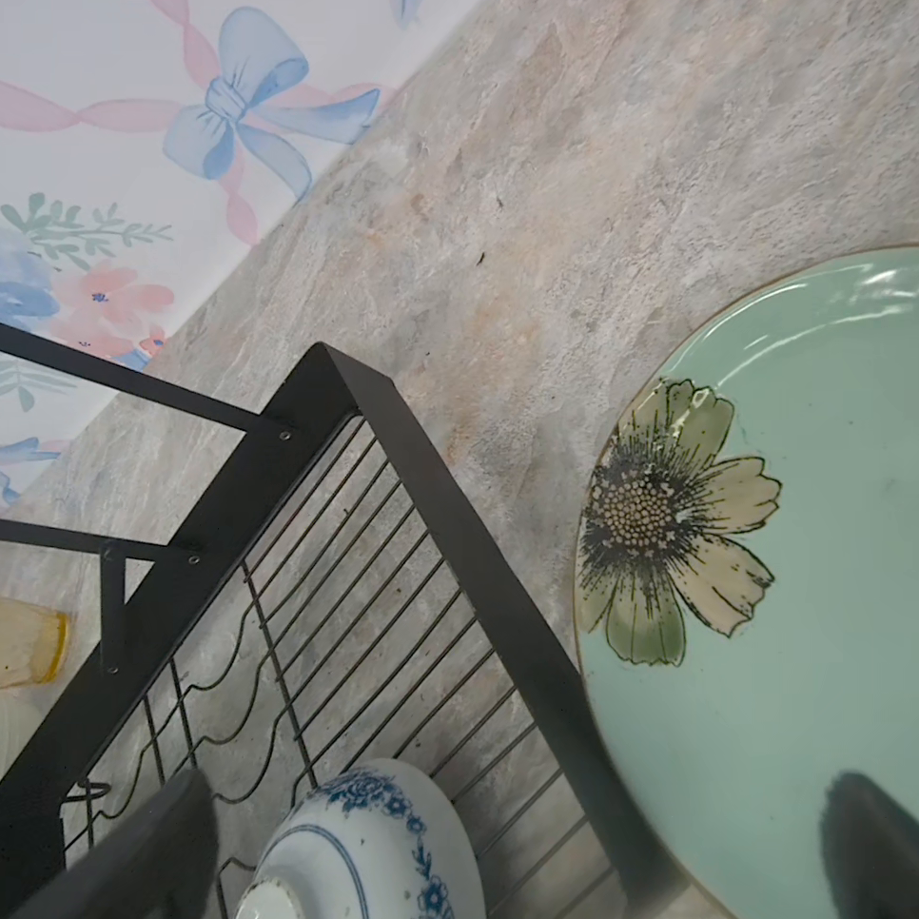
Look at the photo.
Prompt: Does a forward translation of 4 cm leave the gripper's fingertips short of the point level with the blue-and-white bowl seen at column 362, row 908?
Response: yes

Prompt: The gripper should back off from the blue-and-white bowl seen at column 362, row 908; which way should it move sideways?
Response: right

